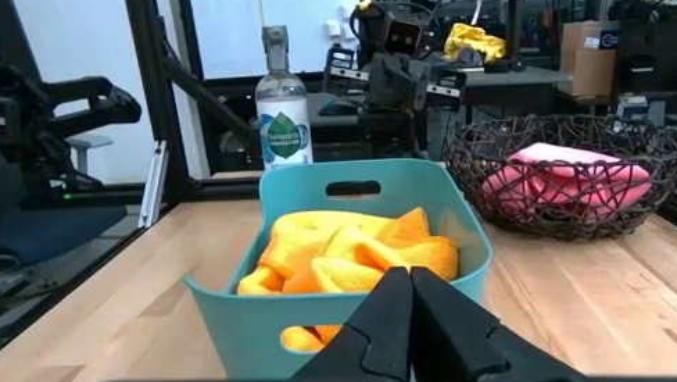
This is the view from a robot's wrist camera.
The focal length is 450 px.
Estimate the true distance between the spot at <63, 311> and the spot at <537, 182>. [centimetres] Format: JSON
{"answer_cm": 53.8}
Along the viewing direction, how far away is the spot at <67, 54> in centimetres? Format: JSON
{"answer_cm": 300.5}
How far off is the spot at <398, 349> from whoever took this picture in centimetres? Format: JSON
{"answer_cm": 6.5}
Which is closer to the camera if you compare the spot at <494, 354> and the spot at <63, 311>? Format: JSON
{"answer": "spot at <494, 354>"}
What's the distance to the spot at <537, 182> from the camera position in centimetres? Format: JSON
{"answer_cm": 51.4}
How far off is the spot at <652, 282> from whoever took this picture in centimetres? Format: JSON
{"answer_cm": 42.9}
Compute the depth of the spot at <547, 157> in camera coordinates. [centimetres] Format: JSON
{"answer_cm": 53.6}
